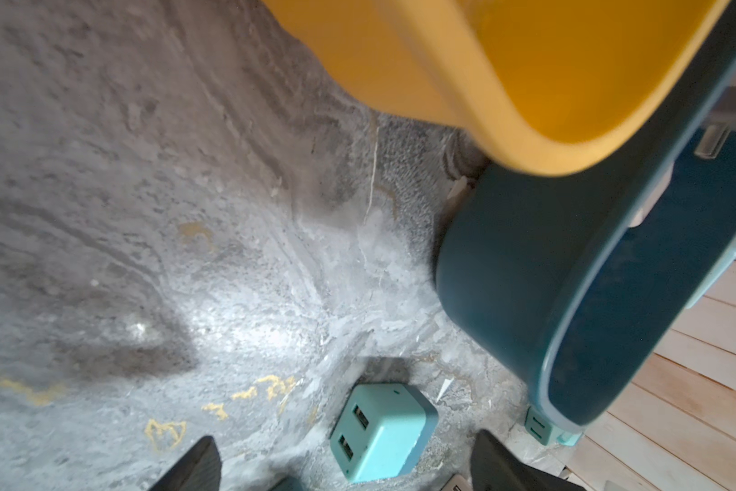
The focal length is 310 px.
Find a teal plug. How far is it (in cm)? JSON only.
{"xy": [387, 421], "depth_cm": 14.4}
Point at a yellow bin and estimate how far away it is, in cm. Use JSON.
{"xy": [551, 71], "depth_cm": 8.5}
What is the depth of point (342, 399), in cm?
15.9
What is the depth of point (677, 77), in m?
0.069
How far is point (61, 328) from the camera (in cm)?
8.5
